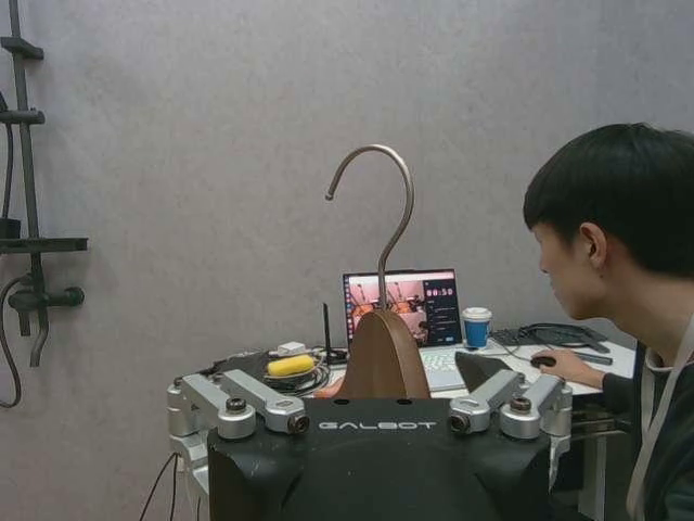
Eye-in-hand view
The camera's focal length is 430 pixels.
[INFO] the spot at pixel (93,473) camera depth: 4.4 ft.
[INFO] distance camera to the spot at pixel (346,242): 4.5 ft.
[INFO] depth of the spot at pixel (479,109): 4.6 ft.
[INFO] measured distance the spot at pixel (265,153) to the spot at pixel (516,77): 2.9 ft.
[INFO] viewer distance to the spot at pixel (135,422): 4.4 ft.
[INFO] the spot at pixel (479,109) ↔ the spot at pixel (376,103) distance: 1.1 ft.
